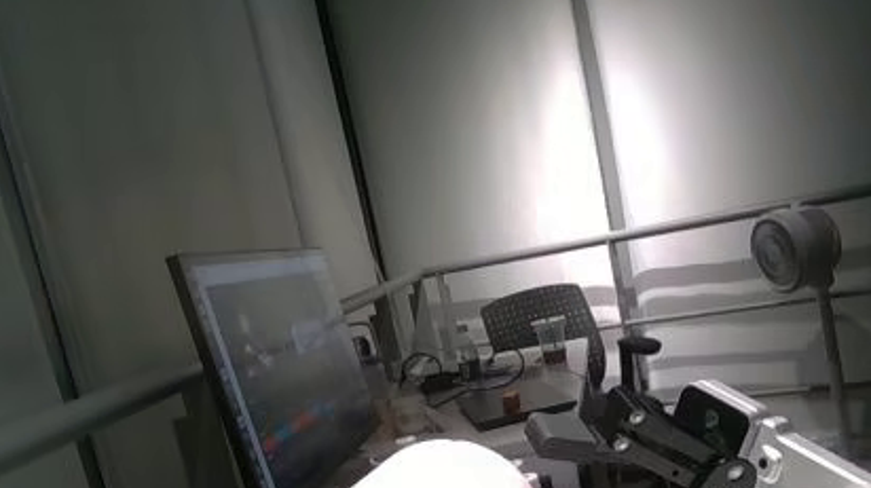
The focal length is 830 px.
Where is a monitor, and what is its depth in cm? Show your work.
Pixel: (265, 317)
Edge pixels: (244, 254), (320, 483)
Size in pixels = sqrt((320 - 244)^2 + (483 - 254)^2) = 241 px
Physical size: about 35.5 cm
Depth = focal length * physical size / size in pixels = 830 * 35.5 / 241 = 122.3 cm
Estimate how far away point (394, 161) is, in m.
3.335
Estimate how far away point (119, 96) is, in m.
1.614
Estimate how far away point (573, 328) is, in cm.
302.1
